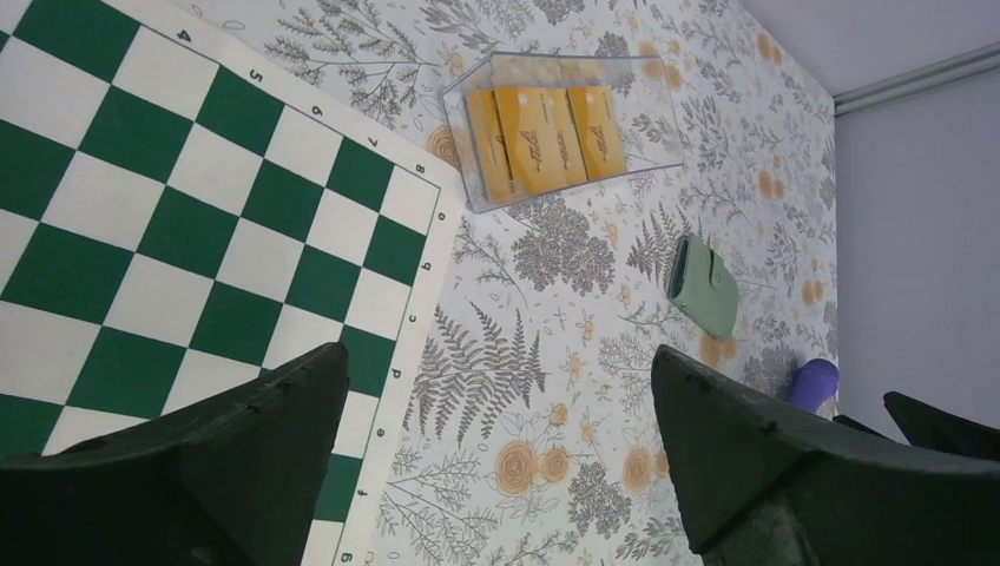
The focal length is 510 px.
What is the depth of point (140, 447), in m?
0.071
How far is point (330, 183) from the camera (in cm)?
30.8
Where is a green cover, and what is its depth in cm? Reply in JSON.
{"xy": [703, 291], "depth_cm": 53.4}
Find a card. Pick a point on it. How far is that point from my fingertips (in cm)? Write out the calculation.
Where the fingertips would meet: pixel (495, 352), depth ≈ 14.9 cm
Card: pixel (592, 103), depth ≈ 44.8 cm
Ahead = object depth − fingertip depth = 44.8 − 14.9 = 29.9 cm
Right of the fingertips ≈ 8.2 cm
Down from the fingertips ≈ -18.3 cm
Distance = √(ahead² + right² + down²) = √(29.9² + 8.2² + (-18.3)²) = 36.0 cm
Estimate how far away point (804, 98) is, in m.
0.780
